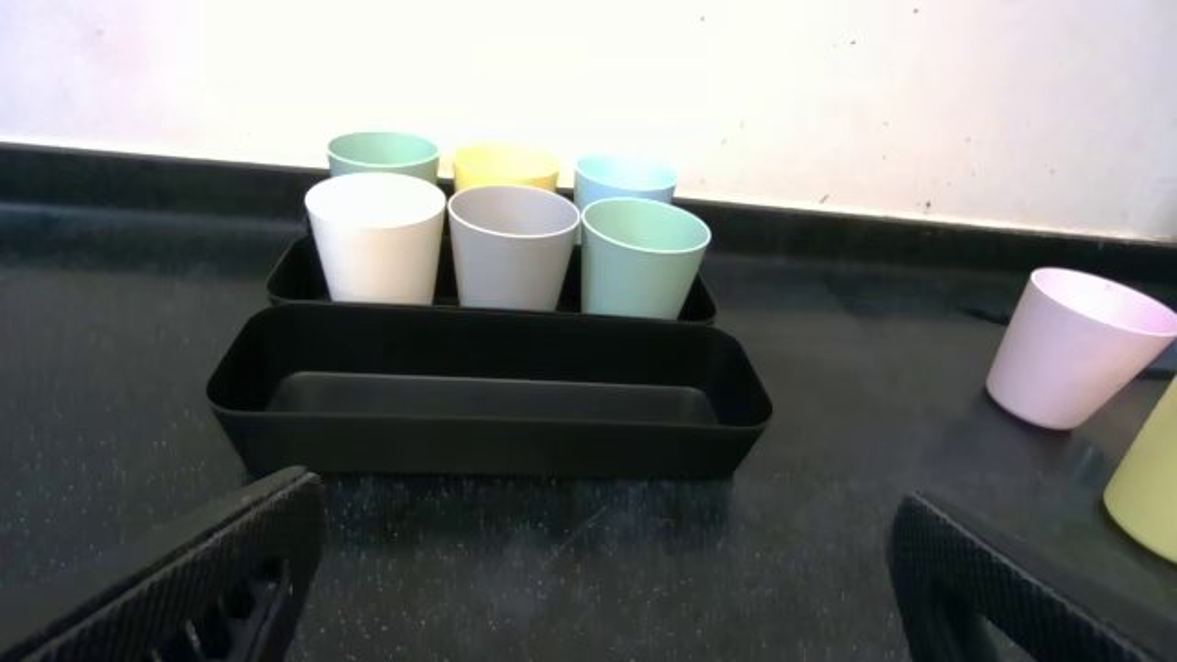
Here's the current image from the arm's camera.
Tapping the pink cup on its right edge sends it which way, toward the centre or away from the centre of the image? toward the centre
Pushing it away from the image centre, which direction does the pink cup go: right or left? right
